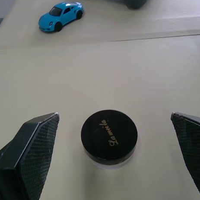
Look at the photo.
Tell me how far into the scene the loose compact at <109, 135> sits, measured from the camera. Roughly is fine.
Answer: about 15 cm
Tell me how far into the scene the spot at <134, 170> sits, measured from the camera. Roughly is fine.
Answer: about 15 cm
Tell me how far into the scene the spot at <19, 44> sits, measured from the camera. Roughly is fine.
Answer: about 32 cm
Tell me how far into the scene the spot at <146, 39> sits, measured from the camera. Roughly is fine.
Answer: about 30 cm
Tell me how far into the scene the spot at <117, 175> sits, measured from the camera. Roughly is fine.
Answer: about 15 cm
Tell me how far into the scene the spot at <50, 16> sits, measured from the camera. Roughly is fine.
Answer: about 32 cm
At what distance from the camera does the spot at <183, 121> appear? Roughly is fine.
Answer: about 9 cm
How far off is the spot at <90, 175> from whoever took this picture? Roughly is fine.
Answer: about 15 cm
